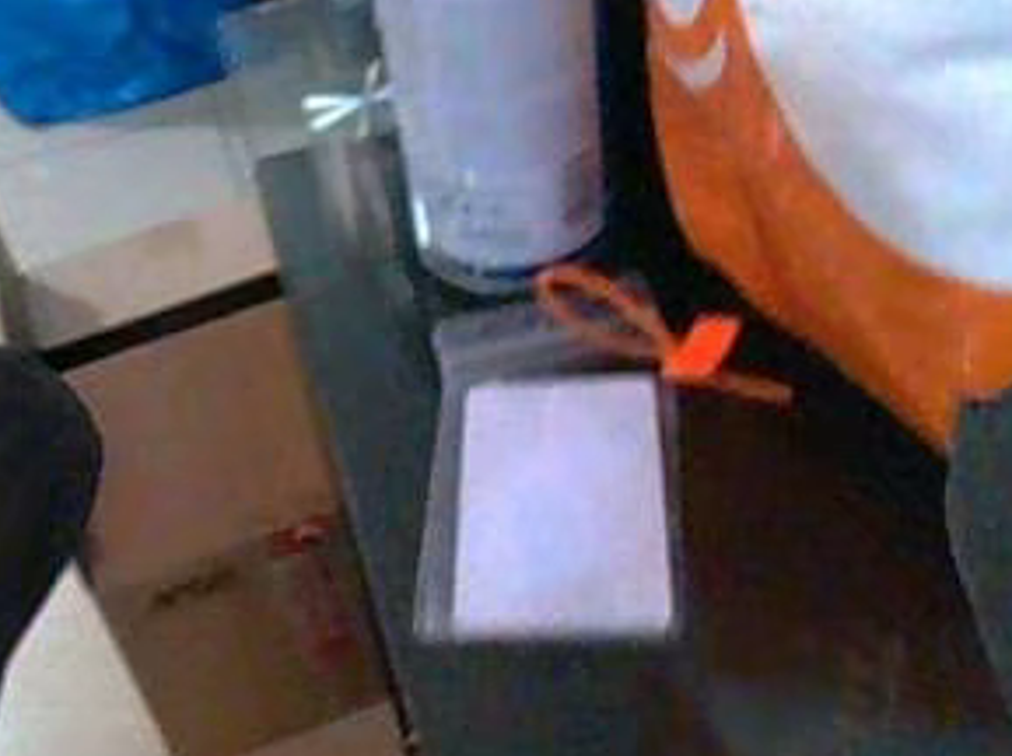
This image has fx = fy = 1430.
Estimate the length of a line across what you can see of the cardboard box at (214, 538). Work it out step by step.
Actual span ≈ 27.5 cm
Edges: (158, 341), (273, 741)
Span in pixels = √((273 − 158)² + (741 − 341)²) = 416 px
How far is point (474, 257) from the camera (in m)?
0.415
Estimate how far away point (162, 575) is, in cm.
81.0
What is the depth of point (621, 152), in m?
0.408
